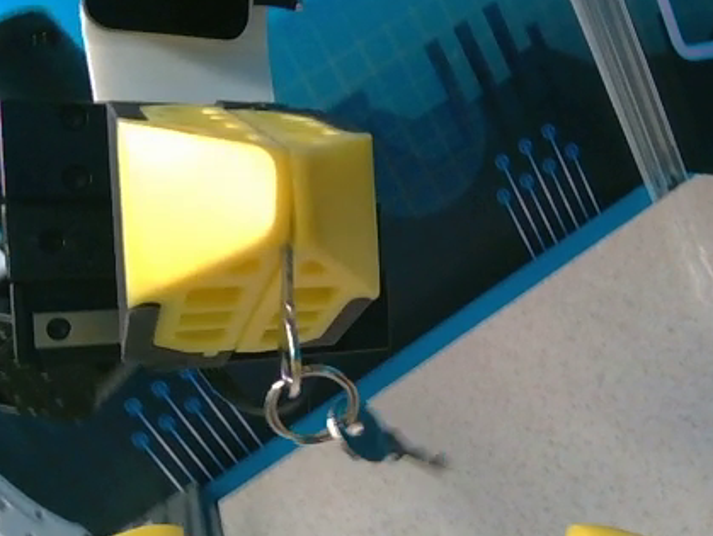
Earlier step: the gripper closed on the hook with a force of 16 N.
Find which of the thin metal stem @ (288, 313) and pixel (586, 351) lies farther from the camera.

Between pixel (586, 351) and the thin metal stem @ (288, 313), the one that lies farther from the camera is pixel (586, 351).

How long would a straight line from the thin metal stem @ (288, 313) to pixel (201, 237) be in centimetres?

The distance from the thin metal stem @ (288, 313) to pixel (201, 237) is 2.4 centimetres.

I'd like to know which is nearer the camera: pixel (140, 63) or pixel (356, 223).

Of pixel (140, 63) and pixel (356, 223), the one in front from the camera's view is pixel (356, 223).

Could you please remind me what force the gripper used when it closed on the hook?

The gripper closed on the hook with a force of 16 N.

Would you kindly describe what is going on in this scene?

A robotic device with yellow and black parts is holding a metal hook, from which a ring with a small key-like item hangs. Behind it are a speckled pale surface with a blue edge and a dark blue panel decorated with circuit-like lines and dots.

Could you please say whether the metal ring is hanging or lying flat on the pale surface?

Hanging from the hook.

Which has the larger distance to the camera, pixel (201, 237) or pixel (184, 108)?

Ranking pixel (201, 237) and pixel (184, 108) by depth, the farther comes out as pixel (184, 108).

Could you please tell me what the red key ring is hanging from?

The ring is silver, not red; it hangs from a metal hook.

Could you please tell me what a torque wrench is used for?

A torque wrench is used to tighten a bolt or nut to a specific torque.

